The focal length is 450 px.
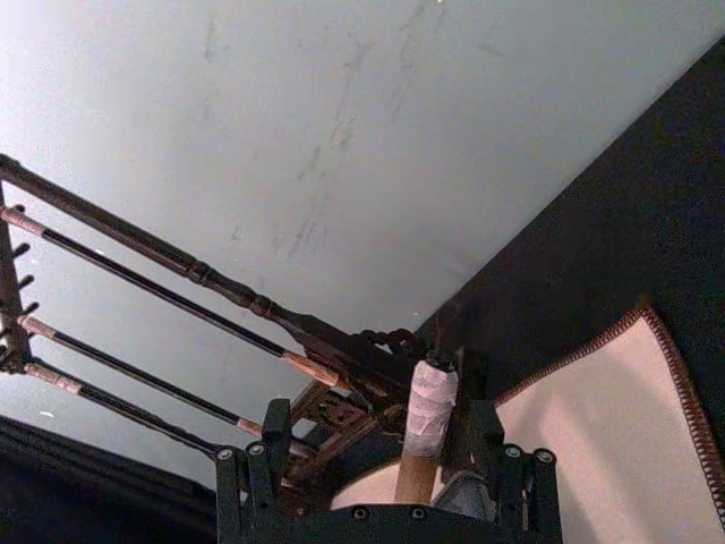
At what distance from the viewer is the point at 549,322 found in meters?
0.280

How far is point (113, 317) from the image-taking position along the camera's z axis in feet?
2.040

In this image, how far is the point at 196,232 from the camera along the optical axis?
18.57 inches

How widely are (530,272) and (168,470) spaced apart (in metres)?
1.005

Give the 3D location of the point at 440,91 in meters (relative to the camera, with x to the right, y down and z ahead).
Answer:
(0.058, -0.131, 0.321)

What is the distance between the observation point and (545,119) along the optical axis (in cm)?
31.8

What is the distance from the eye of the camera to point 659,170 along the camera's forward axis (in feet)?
0.829

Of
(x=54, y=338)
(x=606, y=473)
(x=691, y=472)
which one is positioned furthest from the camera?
(x=54, y=338)

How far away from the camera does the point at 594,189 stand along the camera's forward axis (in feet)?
1.001

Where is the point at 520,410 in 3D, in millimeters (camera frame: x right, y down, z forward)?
(96, 82, 264)

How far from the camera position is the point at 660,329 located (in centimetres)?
19.6

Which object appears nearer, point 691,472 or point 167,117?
point 691,472

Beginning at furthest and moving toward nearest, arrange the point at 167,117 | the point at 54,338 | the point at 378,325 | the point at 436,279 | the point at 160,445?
1. the point at 160,445
2. the point at 378,325
3. the point at 436,279
4. the point at 167,117
5. the point at 54,338

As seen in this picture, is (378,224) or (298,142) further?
(378,224)

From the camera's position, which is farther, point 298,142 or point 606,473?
point 298,142

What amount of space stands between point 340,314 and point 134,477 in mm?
800

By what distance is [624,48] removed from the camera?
0.914 feet

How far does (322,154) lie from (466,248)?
0.511 ft

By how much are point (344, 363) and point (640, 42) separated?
27.0 centimetres

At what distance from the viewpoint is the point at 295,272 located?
483mm

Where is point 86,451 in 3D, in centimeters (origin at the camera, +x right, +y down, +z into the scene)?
(-61.2, 40.2, 99.0)

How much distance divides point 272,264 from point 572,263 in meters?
0.303

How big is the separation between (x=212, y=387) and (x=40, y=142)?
41.9 centimetres
